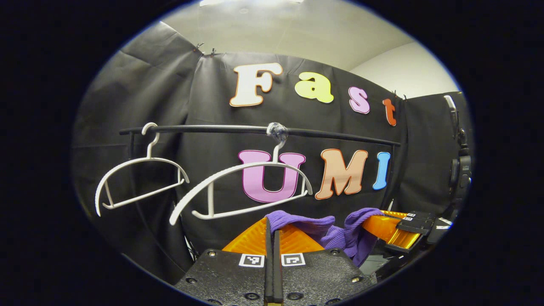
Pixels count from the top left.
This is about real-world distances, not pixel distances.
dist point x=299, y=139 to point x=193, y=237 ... 0.83 m.
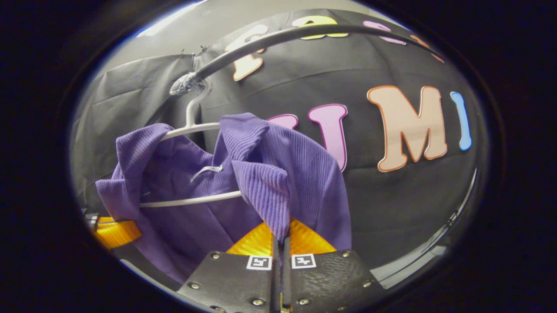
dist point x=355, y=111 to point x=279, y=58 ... 0.37 m.
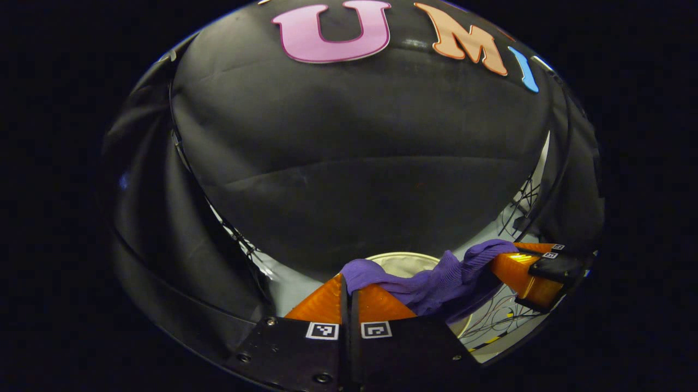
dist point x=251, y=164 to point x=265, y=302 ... 0.68 m.
